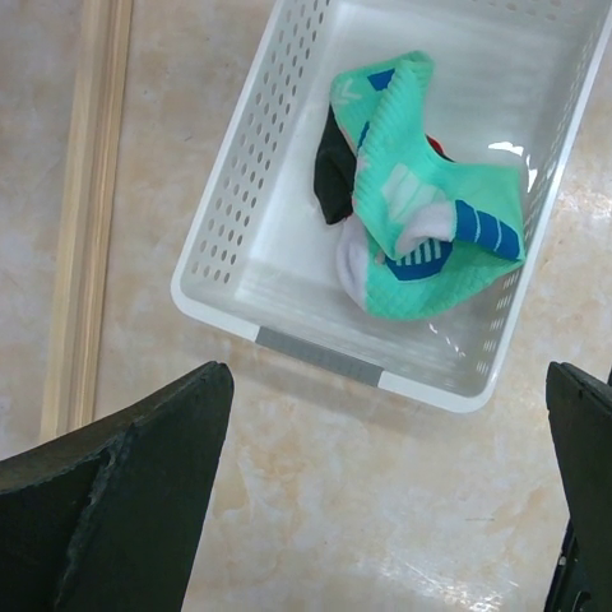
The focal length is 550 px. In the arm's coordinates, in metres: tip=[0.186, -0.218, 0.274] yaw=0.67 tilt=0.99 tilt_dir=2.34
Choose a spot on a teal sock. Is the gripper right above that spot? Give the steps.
Teal sock: at (412, 191)
Spot straight below the gripper: (435, 373)
Gap right in the image ≈ -0.013 m
Gap up in the image ≈ 0.122 m
Image right, in the arm's axes = (cos(yaw), sin(yaw)) = (cos(0.67), sin(0.67)) = (0.784, 0.621)
Image up, in the arm's axes = (-sin(yaw), cos(yaw)) = (-0.621, 0.784)
Move = gap right × image right + gap up × image up = -0.013 × (0.784, 0.621) + 0.122 × (-0.621, 0.784) = (-0.086, 0.088) m
New position = tip + move = (0.186, -0.218) + (-0.086, 0.088) = (0.100, -0.130) m
Distance to move = √((-0.086)² + 0.088²) = 0.123 m
Lined up (within 0.02 m)? 0.123 ≥ 0.02, so no
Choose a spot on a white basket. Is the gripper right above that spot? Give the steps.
White basket: at (232, 218)
Spot straight below the gripper: (435, 373)
Gap right in the image ≈ -0.138 m
Gap up in the image ≈ 0.106 m
Image right, in the arm's axes = (cos(yaw), sin(yaw)) = (cos(0.67), sin(0.67)) = (0.784, 0.621)
Image up, in the arm's axes = (-sin(yaw), cos(yaw)) = (-0.621, 0.784)
Move = gap right × image right + gap up × image up = -0.138 × (0.784, 0.621) + 0.106 × (-0.621, 0.784) = (-0.174, -0.003) m
New position = tip + move = (0.186, -0.218) + (-0.174, -0.003) = (0.012, -0.221) m
Distance to move = √((-0.174)² + (-0.003)²) = 0.174 m
Lined up (within 0.02 m)? 0.174 ≥ 0.02, so no
